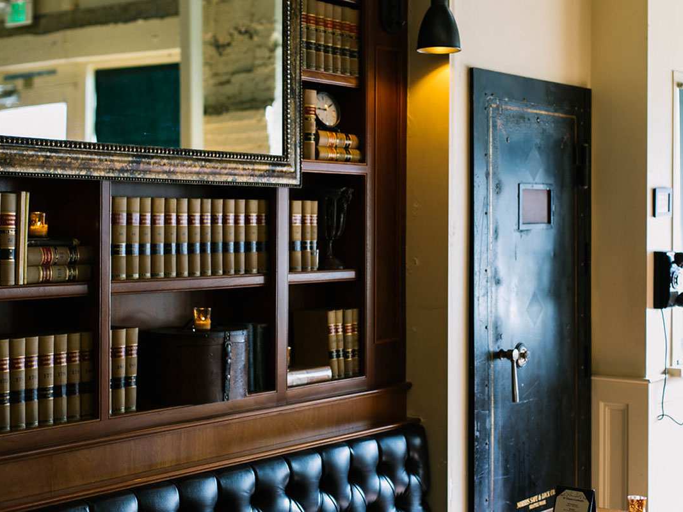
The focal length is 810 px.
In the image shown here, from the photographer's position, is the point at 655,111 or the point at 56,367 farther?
the point at 655,111

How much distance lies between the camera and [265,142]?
3043 millimetres

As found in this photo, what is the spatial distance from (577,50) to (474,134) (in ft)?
3.52

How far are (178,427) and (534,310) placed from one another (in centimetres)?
191

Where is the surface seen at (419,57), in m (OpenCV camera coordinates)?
(0.34, -0.87, 3.55)

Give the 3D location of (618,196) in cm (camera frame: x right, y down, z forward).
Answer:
(142, -30, 419)

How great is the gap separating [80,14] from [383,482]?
2.09 metres

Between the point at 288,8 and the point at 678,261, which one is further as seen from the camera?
the point at 678,261

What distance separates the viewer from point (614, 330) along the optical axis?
419 centimetres

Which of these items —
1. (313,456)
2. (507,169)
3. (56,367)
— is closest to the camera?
(56,367)

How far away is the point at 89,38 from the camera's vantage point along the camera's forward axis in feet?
8.32

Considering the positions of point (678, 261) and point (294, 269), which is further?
point (678, 261)

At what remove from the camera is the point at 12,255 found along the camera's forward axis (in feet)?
7.85

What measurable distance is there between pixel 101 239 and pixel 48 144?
0.34 metres

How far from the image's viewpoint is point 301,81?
3162 millimetres

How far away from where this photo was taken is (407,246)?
3.62m

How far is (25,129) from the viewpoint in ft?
7.81

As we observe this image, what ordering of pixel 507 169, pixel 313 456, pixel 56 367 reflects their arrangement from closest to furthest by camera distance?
pixel 56 367 → pixel 313 456 → pixel 507 169

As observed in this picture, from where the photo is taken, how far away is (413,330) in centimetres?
360

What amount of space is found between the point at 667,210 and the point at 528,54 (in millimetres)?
1109

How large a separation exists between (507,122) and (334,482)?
1796 millimetres

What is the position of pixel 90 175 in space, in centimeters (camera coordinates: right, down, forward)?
(-79, -25, 253)

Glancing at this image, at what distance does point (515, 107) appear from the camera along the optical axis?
12.5ft
